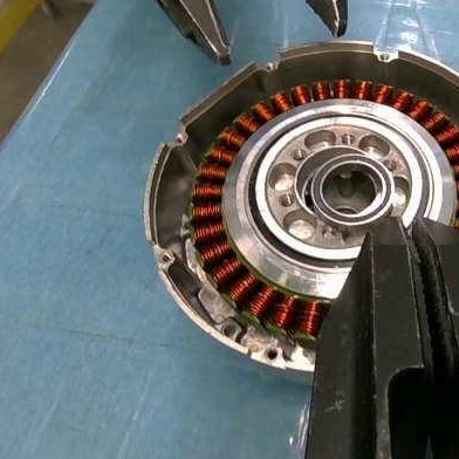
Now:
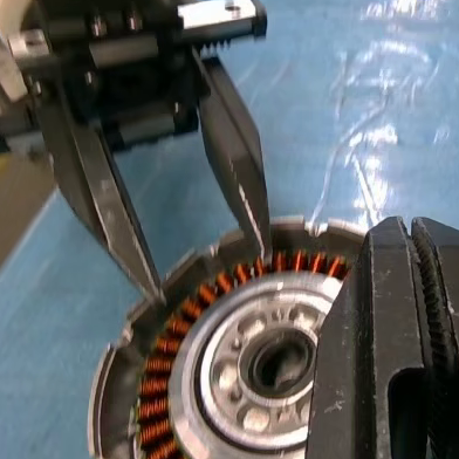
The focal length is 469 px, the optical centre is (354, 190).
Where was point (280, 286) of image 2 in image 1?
[345, 111]
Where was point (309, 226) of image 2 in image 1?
[377, 52]
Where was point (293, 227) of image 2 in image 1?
[360, 50]
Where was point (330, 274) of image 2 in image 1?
[396, 107]
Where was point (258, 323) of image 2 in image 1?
[320, 149]
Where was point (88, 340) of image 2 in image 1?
[134, 160]
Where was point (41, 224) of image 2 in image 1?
[78, 42]
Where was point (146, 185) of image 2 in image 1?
hidden
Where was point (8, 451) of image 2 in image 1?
[67, 251]
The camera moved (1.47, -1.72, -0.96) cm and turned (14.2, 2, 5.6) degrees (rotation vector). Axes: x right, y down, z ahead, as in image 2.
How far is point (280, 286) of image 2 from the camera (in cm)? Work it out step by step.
Same point in image 1: (345, 111)
Lens distortion: small
Corrected for the turn = (345, 111) rotated by (-14.2, -2, -5.6) degrees = (327, 230)
Disparity in y = 230 − 286 = -56 px
Pixels from centre = 230 − 190 = 40 px
Depth = (focal length × move down − pixels from centre × move ahead) ÷ disparity = (469 × (-1.72) − 40 × (-0.96)) ÷ (-56) = (-806.68 − (-38.4)) ÷ (-56) = -768.28 ÷ (-56) = 13.7 cm
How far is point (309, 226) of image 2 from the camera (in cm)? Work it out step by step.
Same point in image 1: (377, 52)
Lens distortion: small
Corrected for the turn = (377, 52) rotated by (-14.2, -2, -5.6) degrees = (352, 171)
Disparity in y = 171 − 226 = -55 px
Pixels from centre = 171 − 190 = -19 px
Depth = (focal length × move down − pixels from centre × move ahead) ÷ disparity = (469 × (-1.72) − (-19) × (-0.96)) ÷ (-55) = (-806.68 − 18.24) ÷ (-55) = -824.92 ÷ (-55) = 15.0 cm
